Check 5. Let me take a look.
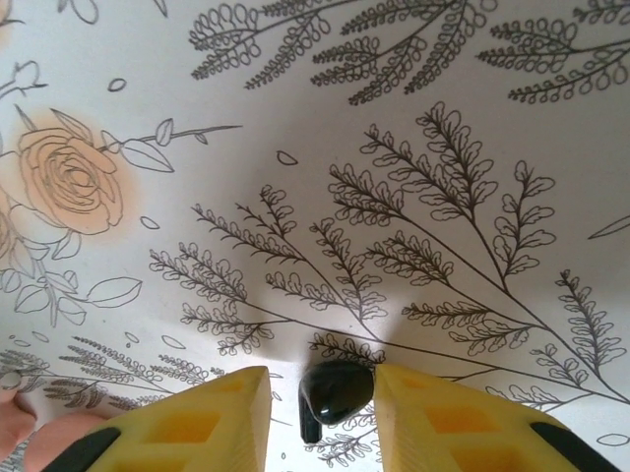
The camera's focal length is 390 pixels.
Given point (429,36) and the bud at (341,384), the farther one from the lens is the bud at (341,384).
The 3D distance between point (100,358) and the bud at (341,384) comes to 7.7 cm.
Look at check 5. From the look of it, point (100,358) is 11.7 cm from the camera.
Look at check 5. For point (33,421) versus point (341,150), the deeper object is point (33,421).
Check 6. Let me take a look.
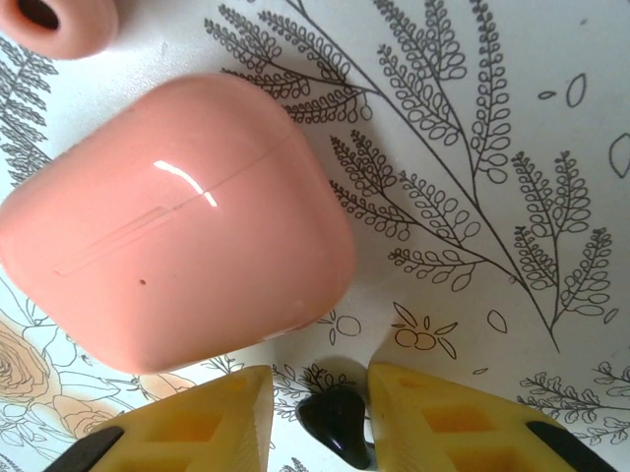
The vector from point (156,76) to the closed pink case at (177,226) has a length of 2.9 cm.
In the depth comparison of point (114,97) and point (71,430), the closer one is point (114,97).
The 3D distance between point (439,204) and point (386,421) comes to 4.4 cm.
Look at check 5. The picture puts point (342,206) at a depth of 7.6 cm.
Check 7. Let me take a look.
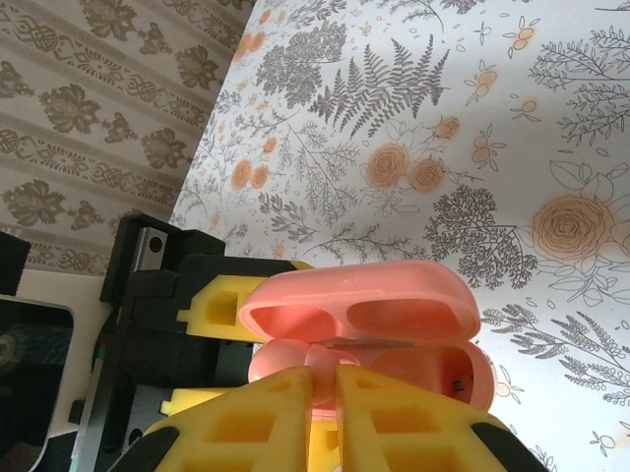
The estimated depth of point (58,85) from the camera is 51.2 cm.
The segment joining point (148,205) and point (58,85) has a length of 20.7 cm.
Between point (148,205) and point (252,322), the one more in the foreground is point (252,322).
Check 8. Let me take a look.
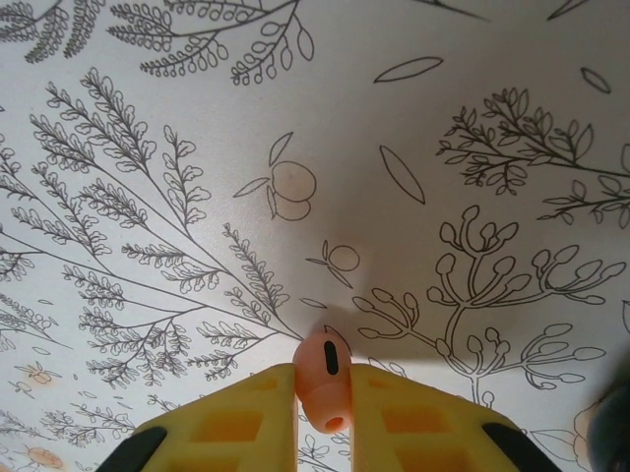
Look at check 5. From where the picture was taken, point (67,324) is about 11.3 cm away.
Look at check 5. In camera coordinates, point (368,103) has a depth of 6.6 cm.
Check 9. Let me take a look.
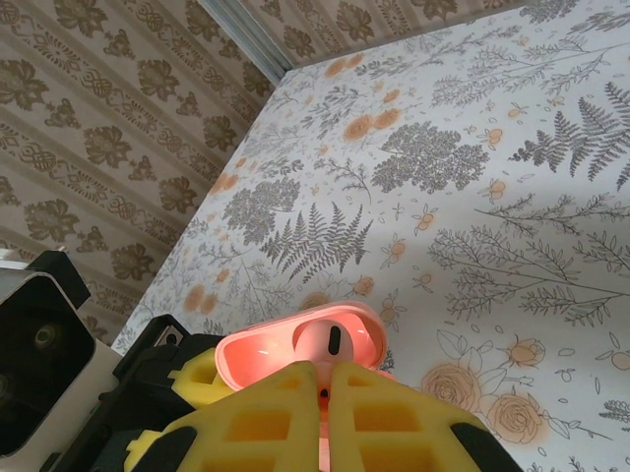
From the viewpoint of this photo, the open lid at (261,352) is 12.4 cm away.
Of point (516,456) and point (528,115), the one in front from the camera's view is point (516,456).
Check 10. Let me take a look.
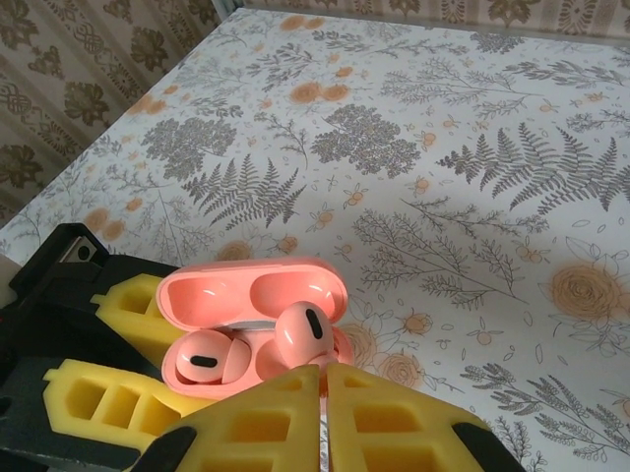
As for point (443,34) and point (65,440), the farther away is point (443,34).
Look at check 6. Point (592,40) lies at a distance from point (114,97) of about 7.6 cm.
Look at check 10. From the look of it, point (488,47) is 43.2 cm from the camera.
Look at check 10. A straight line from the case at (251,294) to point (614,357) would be 25.5 cm long.
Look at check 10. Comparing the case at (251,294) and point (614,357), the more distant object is point (614,357).
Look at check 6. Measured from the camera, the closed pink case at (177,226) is 5.4 cm away.
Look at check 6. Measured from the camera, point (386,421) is 7.6 cm away.
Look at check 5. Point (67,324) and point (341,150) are 9.8 cm apart.
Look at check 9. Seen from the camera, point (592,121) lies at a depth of 28.7 cm.
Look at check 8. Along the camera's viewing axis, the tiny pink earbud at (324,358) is 9.3 cm out.
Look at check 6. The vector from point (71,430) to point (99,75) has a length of 11.9 cm.
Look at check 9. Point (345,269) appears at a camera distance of 36.7 cm.
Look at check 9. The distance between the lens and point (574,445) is 20.0 cm.
